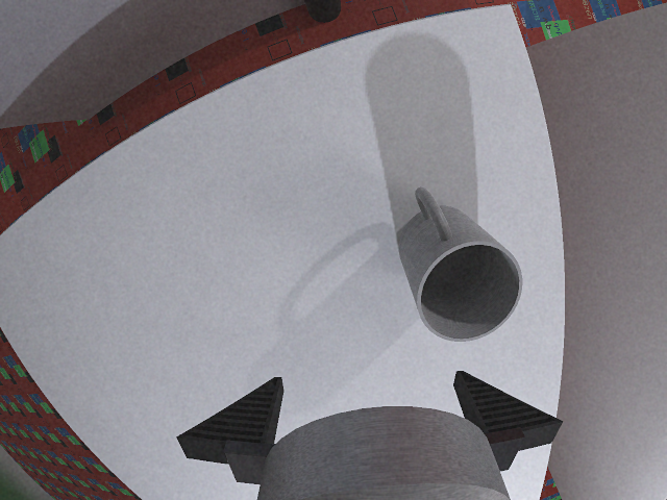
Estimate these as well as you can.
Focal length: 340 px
Straight-line distance, the surface at (331, 230) to the mug at (463, 277): 15.1 cm.
The depth of the mug at (463, 277) is 35.1 cm.
Looking at the surface at (4, 376) and the surface at (584, 111), the one further back is the surface at (4, 376).
In camera coordinates, the surface at (380, 339) has a depth of 39.8 cm.
Straight-line distance, the surface at (380, 339) to the surface at (496, 321): 16.4 cm.
